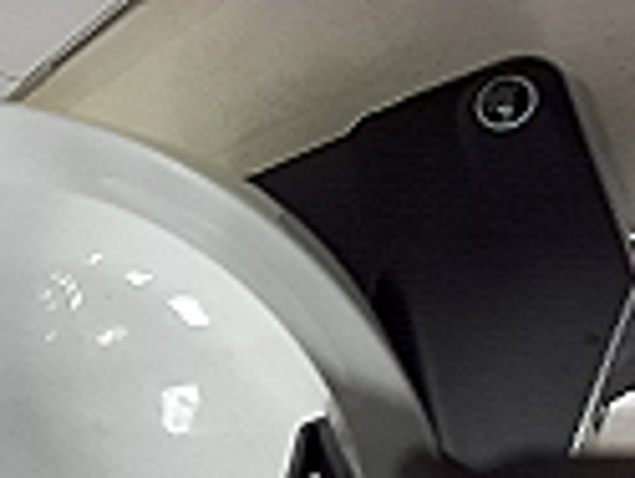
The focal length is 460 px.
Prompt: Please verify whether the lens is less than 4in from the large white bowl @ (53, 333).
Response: No.

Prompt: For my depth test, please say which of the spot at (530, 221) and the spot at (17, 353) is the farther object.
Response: The spot at (530, 221).

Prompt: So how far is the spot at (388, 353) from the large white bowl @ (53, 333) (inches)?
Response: Around 4.8in.

